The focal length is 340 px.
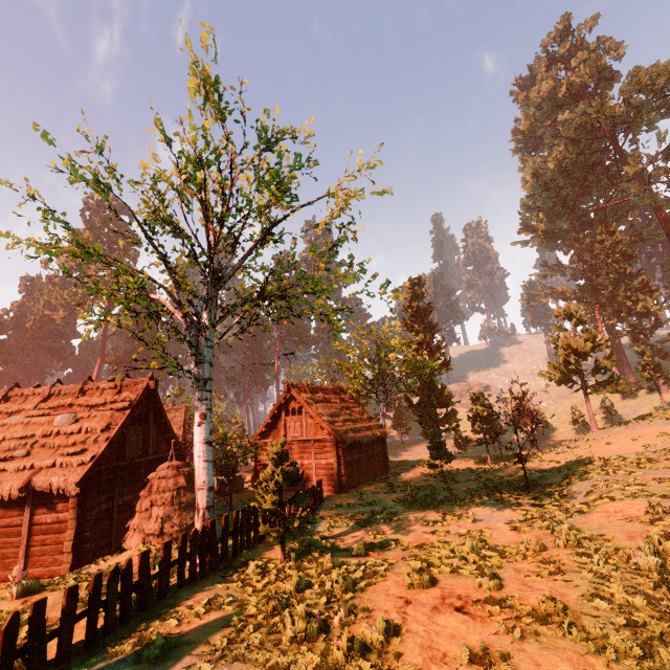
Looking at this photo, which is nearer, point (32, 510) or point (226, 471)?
point (32, 510)

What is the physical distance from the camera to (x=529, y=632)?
18.0 ft

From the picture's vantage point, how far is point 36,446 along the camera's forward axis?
14.6 meters

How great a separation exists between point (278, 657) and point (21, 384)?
84589 mm

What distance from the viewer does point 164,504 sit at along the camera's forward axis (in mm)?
13594

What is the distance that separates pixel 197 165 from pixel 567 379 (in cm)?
3249

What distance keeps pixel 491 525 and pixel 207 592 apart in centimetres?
1112

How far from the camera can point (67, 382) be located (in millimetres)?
68125

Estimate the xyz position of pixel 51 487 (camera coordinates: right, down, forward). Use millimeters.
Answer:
(-10969, 5900, 12977)

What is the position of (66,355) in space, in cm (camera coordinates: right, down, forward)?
(-5456, 415, 6806)

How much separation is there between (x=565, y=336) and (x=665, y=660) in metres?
29.5

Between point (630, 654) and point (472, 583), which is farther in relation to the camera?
point (472, 583)

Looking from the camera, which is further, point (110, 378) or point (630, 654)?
point (110, 378)

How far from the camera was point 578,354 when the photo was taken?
29.2 metres

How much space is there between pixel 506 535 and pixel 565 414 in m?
49.1

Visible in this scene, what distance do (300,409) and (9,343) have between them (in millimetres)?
70899

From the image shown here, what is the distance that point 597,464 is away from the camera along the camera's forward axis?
18.0 m

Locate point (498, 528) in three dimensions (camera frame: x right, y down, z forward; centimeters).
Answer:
(653, 770, 1335)

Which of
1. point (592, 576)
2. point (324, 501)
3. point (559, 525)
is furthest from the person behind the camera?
point (324, 501)

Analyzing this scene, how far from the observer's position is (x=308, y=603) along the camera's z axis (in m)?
7.32

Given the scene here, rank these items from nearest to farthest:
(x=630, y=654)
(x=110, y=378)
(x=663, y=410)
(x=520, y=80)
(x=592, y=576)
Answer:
(x=630, y=654) < (x=592, y=576) < (x=110, y=378) < (x=663, y=410) < (x=520, y=80)

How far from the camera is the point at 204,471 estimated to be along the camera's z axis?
36.6 feet

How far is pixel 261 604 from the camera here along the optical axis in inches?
281
